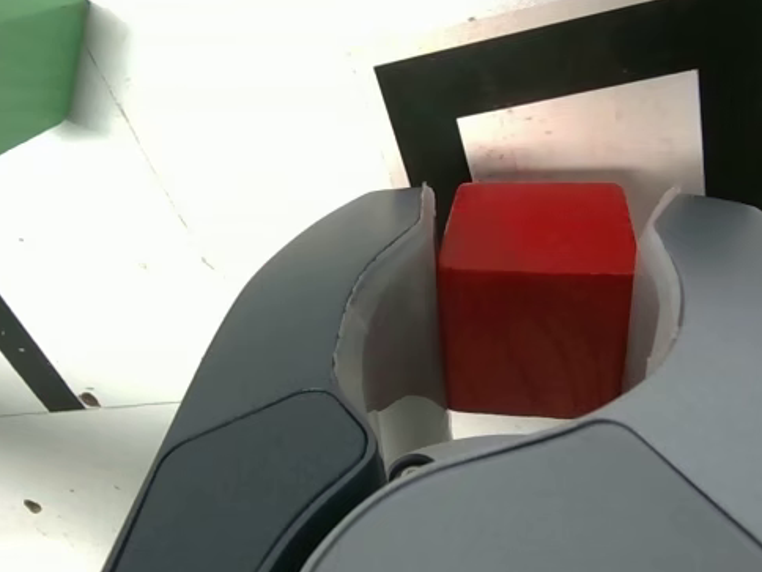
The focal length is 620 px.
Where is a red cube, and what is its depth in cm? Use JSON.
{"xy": [537, 295], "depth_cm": 11.8}
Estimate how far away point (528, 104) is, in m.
0.16
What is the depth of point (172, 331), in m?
0.23
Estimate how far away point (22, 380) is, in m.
0.26
